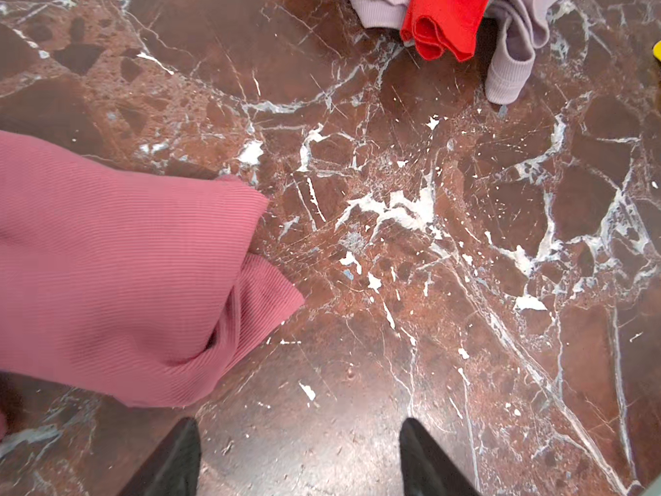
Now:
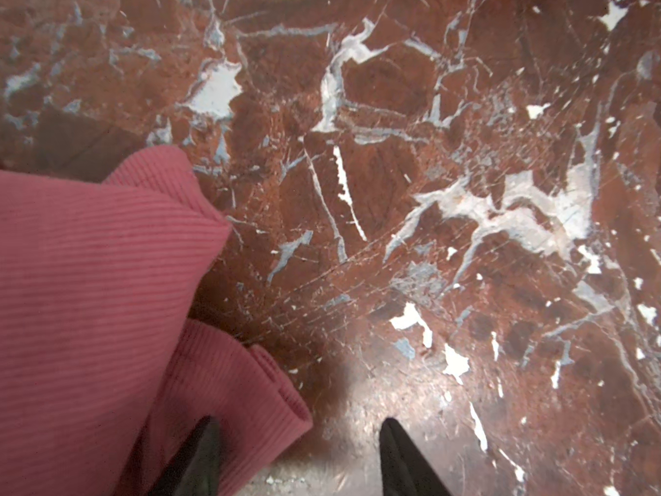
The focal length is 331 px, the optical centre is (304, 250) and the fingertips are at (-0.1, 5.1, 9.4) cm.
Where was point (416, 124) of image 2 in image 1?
[346, 169]
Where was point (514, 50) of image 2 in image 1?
[388, 137]
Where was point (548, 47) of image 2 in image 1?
[404, 136]
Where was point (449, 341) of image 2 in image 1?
[370, 271]
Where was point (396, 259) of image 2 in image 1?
[340, 230]
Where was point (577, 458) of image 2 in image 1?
[442, 333]
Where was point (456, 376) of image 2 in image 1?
[375, 289]
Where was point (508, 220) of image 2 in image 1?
[393, 213]
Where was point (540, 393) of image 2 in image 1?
[419, 298]
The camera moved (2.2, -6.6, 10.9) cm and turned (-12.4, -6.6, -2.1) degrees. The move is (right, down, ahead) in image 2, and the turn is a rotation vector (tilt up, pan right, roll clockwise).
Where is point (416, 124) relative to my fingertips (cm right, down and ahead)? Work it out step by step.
In image 1: (346, 169)
Lens distortion: small, but non-square pixels can throw off triangulation
Estimated depth ≈ 12.2 cm
Right of the camera ≈ 4.2 cm
Down from the camera ≈ -4.3 cm
From the fingertips = (right, down, depth) - fingertips = (4.2, -4.3, 12.2) - (-0.1, 5.1, 9.4) = (4.3, -9.4, 2.8) cm
Between the fingers? no
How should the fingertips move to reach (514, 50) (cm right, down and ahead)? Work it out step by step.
In image 1: (388, 137)
Lens distortion: small
Without the rotation = (388, 137) rotated by (12.4, 6.6, 2.1) degrees = (448, 47)
Shift in x = 448 - 514 = -66 px
Pixels from centre = 448 - 304 = 144 px
Depth = (focal length * move right - pixels from centre * move ahead) / shift = (331 * 2.2 - 144 * 10.9) / (-66) = (728.2 - 1569.6) / (-66) = -841.4 / (-66) = 12.7 cm
Right of the camera ≈ 8.1 cm
Down from the camera ≈ -7.1 cm
From the fingertips = (right, down, depth) - fingertips = (8.1, -7.1, 12.7) - (-0.1, 5.1, 9.4) = (8.2, -12.2, 3.3) cm
Between the fingers? no
